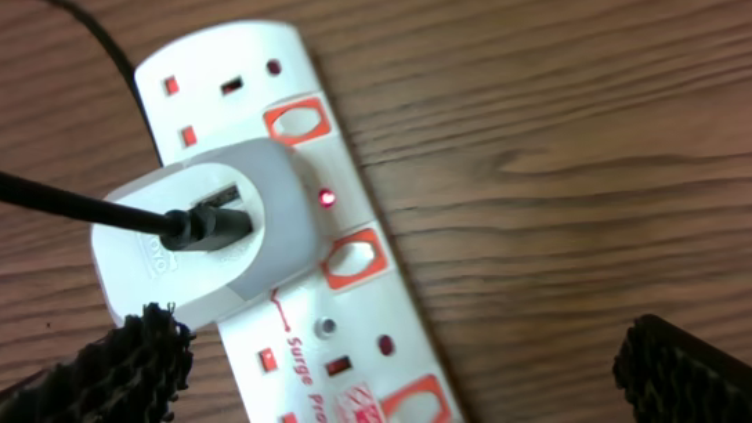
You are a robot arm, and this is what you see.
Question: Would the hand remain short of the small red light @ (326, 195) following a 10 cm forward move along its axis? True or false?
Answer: False.

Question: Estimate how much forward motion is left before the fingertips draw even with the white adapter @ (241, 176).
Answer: About 0.045 m.

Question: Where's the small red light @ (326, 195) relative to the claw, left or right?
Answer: Left.

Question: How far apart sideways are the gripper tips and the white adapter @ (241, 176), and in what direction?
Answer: 0.050 m left.

